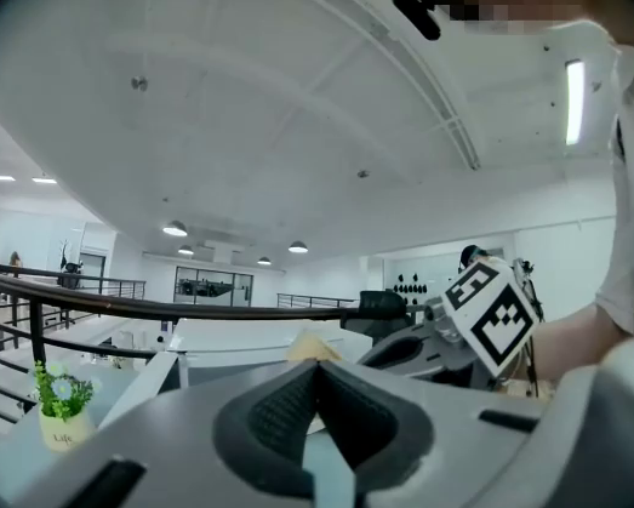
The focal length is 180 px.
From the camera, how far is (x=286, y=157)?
3088 mm

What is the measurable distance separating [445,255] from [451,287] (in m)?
5.157

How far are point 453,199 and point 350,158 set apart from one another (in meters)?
2.024

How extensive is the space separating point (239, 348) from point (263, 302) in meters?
6.187

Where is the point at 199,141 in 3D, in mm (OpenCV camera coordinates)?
(-1911, -1869, 2481)

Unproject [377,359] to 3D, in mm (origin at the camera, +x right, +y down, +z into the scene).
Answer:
(69, 120, 183)

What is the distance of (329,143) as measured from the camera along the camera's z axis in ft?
9.208

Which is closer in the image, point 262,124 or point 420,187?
point 262,124

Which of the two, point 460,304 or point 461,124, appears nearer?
point 460,304

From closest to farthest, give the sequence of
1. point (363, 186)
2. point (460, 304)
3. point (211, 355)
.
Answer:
point (460, 304) → point (211, 355) → point (363, 186)

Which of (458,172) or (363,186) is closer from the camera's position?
(458,172)

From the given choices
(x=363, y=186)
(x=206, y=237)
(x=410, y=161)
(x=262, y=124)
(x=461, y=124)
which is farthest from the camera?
(x=206, y=237)

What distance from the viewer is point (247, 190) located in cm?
388.7

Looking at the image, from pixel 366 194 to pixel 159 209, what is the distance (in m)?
5.141

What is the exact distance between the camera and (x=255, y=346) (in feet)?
0.990

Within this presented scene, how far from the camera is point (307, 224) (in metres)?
5.371

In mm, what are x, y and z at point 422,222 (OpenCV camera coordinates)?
(2068, -648, 3299)

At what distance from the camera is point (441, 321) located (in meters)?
0.154

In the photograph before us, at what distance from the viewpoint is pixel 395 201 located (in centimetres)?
373.8

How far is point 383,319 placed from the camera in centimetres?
100.2

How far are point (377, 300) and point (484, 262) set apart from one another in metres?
0.949

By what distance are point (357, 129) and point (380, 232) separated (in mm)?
2260

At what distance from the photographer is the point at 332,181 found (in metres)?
3.695
